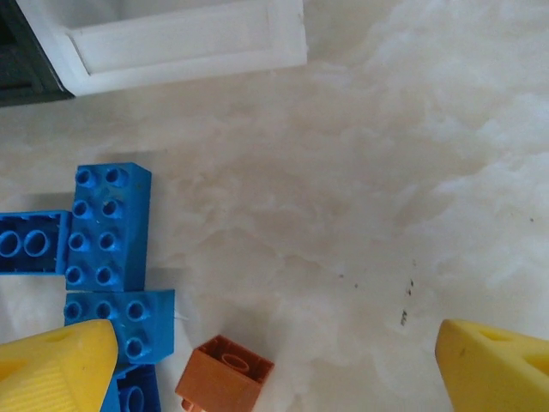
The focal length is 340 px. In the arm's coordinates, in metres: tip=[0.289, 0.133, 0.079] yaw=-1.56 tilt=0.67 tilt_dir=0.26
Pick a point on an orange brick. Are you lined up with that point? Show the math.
Orange brick: pixel (225, 373)
Spot straight below the gripper: (303, 311)
Error right in the picture ~ -0.028 m
Error up in the picture ~ -0.022 m
Picture right, in the arm's axes = (cos(yaw), sin(yaw)) = (cos(-1.56), sin(-1.56)) = (0.011, -1.000)
Picture up, in the arm's axes = (-sin(yaw), cos(yaw)) = (1.000, 0.011)
Move = error right * picture right + error up * picture up = -0.028 * (0.011, -1.000) + (-0.022) * (1.000, 0.011) = (-0.022, 0.028) m
Goal = tip + move = (0.289, 0.133) + (-0.022, 0.028) = (0.267, 0.161) m
Distance to move = sqrt((-0.022)**2 + 0.028**2) = 0.036 m
Lined up (within 0.02 m)? 0.036 >= 0.02, so no
